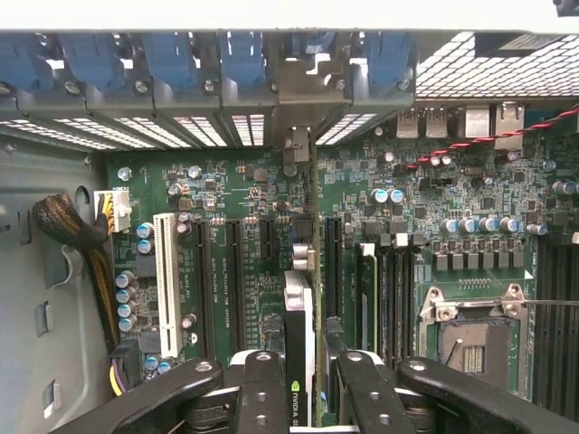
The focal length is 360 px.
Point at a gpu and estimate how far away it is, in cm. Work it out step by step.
Pixel: (298, 334)
Edges: (285, 349), (314, 348)
Size in the image = sqrt((314 - 285)**2 + (349 - 348)**2) = 29 px
Real size ~ 1.2 cm
Depth = focal length * real size / size in the image = 360 * 1.2 / 29 = 14.9 cm
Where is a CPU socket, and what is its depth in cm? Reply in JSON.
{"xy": [474, 338], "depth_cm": 23.7}
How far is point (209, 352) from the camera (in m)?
0.226
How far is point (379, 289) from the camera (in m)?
0.229
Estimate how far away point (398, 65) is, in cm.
10.2
